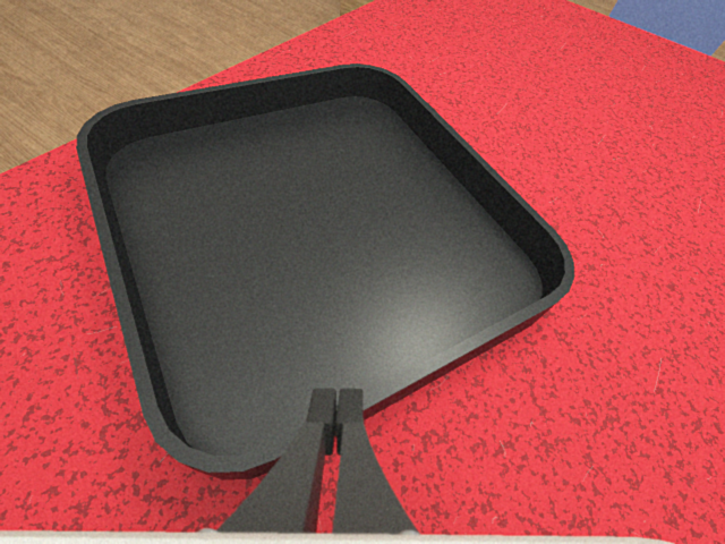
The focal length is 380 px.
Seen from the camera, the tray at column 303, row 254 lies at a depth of 273 mm.
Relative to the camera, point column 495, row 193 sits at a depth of 304 mm.
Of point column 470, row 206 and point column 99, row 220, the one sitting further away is point column 470, row 206.
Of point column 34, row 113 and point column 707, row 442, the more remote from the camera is point column 34, row 113.
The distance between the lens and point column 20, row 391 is 204 mm.
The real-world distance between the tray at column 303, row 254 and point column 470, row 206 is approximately 150 mm.
